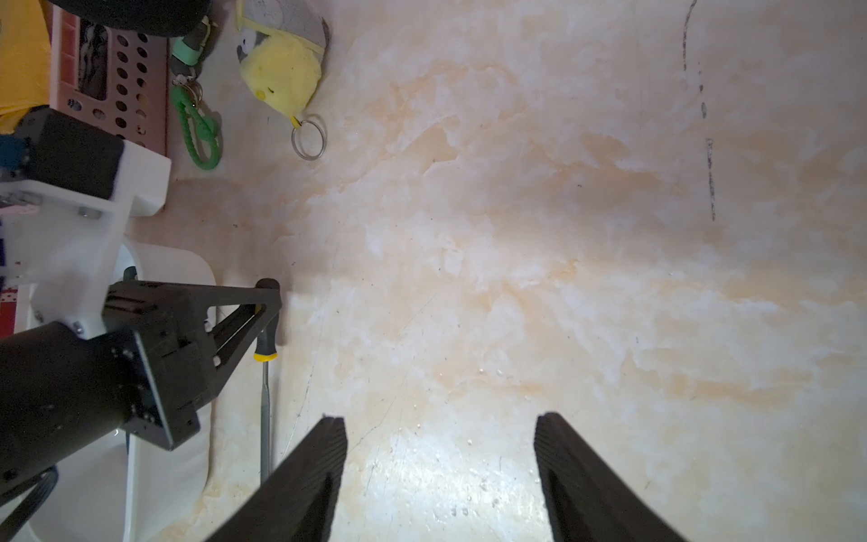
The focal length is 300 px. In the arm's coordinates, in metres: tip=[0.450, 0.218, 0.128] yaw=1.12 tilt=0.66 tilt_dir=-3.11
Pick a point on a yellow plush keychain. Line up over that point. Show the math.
Yellow plush keychain: at (284, 32)
Spot straight below the gripper: (494, 370)
Gap right in the image ≈ -0.134 m
Gap up in the image ≈ 0.217 m
Image right, in the arm's axes = (cos(yaw), sin(yaw)) = (cos(1.12), sin(1.12)) = (0.436, 0.900)
Image up, in the arm's axes = (-sin(yaw), cos(yaw)) = (-0.900, 0.436)
Move = gap right × image right + gap up × image up = -0.134 × (0.436, 0.900) + 0.217 × (-0.900, 0.436) = (-0.254, -0.026) m
Goal = tip + move = (0.450, 0.218) + (-0.254, -0.026) = (0.196, 0.192) m
Distance to move = √((-0.254)² + (-0.026)²) = 0.255 m
Lined up to begin with (within 0.02 m)? 0.255 ≥ 0.02, so no
